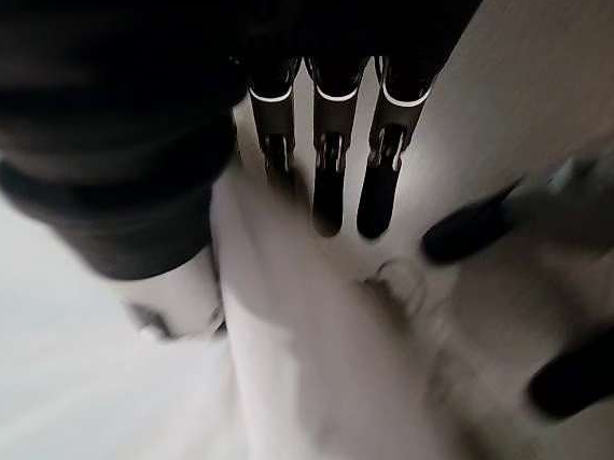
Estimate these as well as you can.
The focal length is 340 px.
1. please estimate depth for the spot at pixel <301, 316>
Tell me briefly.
I'd estimate 14.4 cm.
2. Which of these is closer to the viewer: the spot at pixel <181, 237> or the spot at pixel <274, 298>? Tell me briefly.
the spot at pixel <181, 237>
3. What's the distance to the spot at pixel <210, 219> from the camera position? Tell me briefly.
12.9 cm, roughly.
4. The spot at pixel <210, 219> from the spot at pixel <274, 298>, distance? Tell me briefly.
It comes to 4.2 cm.
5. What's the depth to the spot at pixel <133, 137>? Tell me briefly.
Approximately 6.5 cm.
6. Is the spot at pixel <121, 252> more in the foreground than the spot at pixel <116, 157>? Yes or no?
No.
